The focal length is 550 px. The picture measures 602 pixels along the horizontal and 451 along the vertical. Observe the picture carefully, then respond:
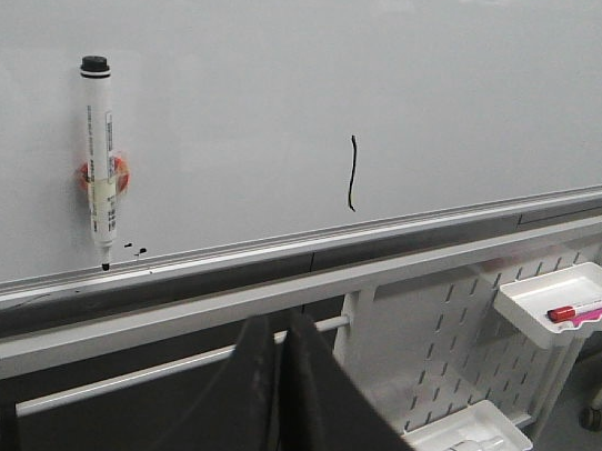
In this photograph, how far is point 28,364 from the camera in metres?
0.370

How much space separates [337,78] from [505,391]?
64.3 cm

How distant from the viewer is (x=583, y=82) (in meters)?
0.571

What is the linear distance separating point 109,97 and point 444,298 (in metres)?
0.456

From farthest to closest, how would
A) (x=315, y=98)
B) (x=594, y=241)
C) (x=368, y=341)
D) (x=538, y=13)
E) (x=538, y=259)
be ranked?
(x=594, y=241) > (x=538, y=259) > (x=368, y=341) > (x=538, y=13) > (x=315, y=98)

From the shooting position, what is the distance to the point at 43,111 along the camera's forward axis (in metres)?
0.301

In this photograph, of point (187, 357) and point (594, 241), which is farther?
point (594, 241)

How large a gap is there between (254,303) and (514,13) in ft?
1.078

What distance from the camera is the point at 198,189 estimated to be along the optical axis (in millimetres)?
381

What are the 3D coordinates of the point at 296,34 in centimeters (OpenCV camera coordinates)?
(-0.3, -12.8, 36.2)

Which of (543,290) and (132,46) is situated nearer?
(132,46)

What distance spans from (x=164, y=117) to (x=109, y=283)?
122mm

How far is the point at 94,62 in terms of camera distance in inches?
11.35

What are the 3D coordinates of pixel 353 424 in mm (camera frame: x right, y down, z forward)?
(7, 27, 77)

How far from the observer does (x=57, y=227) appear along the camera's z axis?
0.339 m

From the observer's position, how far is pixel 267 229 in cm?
43.4

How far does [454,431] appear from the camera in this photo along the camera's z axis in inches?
30.53

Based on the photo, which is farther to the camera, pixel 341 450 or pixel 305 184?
pixel 305 184

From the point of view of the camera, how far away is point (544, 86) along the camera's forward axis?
1.769 ft

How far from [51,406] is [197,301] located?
0.127 metres

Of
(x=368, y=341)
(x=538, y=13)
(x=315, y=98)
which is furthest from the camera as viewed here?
(x=368, y=341)

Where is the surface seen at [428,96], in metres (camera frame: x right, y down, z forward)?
(0.106, -0.108, 0.458)

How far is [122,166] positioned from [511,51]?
1.158 feet
